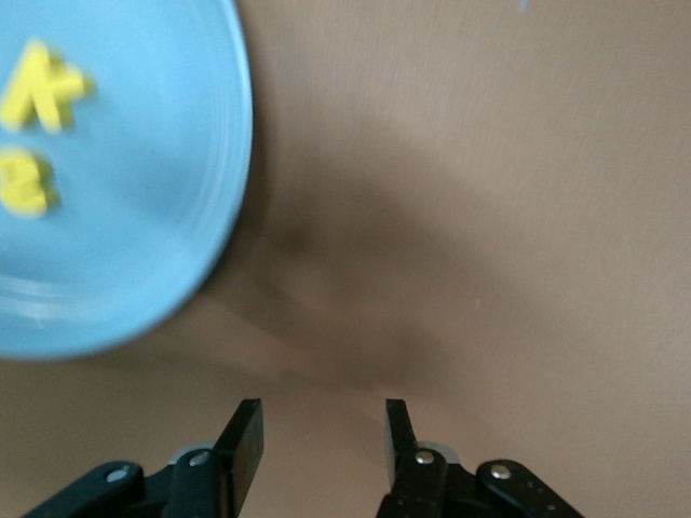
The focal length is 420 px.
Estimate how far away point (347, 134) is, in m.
0.17
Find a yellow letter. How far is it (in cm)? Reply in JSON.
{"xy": [44, 85], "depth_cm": 15.7}
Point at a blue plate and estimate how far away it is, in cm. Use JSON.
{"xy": [149, 164], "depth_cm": 16.7}
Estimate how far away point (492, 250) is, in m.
0.18
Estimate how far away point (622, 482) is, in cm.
21.2
